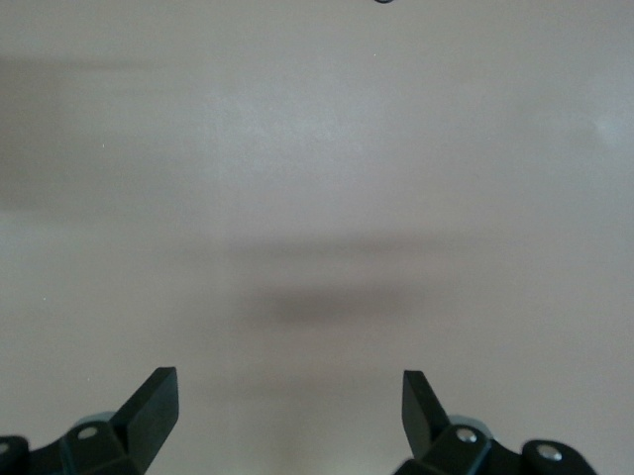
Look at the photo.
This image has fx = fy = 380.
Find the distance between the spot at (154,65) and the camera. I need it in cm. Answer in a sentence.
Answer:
Relative to the camera, the spot at (154,65) sits at a depth of 52.0 cm.
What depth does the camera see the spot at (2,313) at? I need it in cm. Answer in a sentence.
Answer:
In this image, the depth of the spot at (2,313) is roughly 56.6 cm.
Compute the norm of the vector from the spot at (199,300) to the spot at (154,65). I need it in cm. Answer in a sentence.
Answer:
The direct distance between the spot at (199,300) and the spot at (154,65) works out to 33.6 cm.
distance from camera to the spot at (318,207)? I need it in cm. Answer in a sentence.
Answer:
Seen from the camera, the spot at (318,207) lies at a depth of 55.3 cm.
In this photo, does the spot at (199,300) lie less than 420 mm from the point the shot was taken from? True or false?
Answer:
False.
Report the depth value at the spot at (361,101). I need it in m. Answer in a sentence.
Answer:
In camera coordinates, the spot at (361,101) has a depth of 0.533 m.
